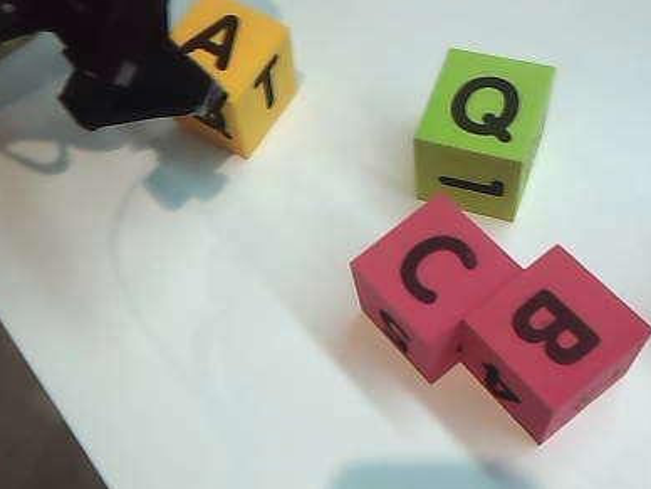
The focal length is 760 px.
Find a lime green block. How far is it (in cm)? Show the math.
Pixel: (484, 118)
Opposite edges: (424, 116), (535, 146)
Apparent size = sqrt((535 - 424)^2 + (146 - 116)^2) = 115 px
True size: about 5.1 cm
Distance = focal length * true size / apparent size = 760 * 5.1 / 115 = 33.7 cm
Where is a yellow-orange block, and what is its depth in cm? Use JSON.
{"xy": [242, 46], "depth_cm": 37.6}
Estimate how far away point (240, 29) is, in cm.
37.9
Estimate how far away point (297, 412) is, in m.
0.353
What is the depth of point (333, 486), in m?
0.338
